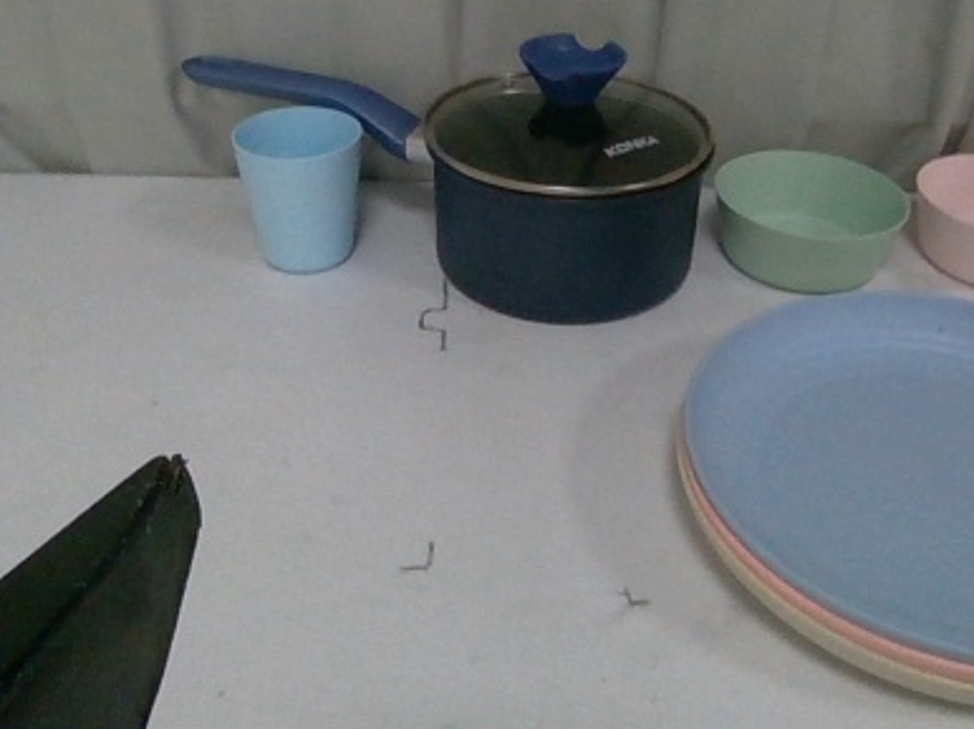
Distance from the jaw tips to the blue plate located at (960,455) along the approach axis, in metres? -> 0.283 metres
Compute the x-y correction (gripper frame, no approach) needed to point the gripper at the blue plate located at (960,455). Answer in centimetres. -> Right: 21.0 centimetres; down: 24.8 centimetres
